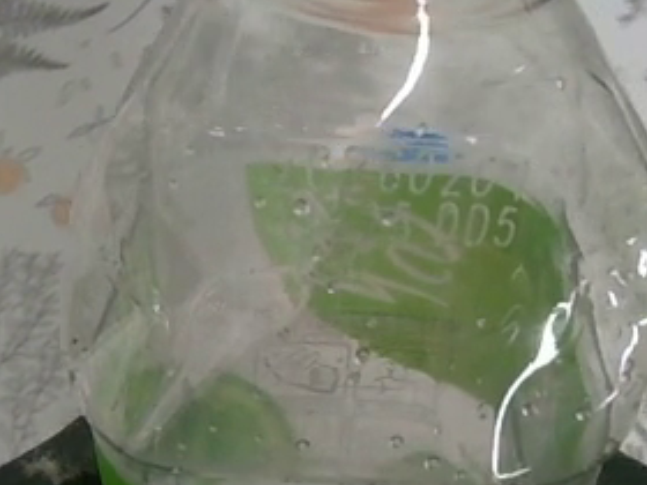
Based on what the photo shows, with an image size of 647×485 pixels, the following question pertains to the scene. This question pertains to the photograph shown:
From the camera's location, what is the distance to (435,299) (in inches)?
2.97

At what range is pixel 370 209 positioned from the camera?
75 millimetres

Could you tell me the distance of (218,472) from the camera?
7.8cm

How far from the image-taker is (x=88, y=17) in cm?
35.5

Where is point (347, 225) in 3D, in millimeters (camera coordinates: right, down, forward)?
(2, -1, 75)

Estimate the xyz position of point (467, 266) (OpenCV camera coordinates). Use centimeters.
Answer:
(1.2, 0.2, 7.6)

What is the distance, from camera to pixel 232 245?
7.7cm

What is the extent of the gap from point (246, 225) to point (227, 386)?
0.045 ft

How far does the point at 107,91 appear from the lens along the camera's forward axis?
0.35m

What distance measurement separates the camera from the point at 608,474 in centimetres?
10.0

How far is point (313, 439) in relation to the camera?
7.6 centimetres

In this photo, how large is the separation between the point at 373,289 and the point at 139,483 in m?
0.03

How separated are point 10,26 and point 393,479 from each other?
0.33 metres
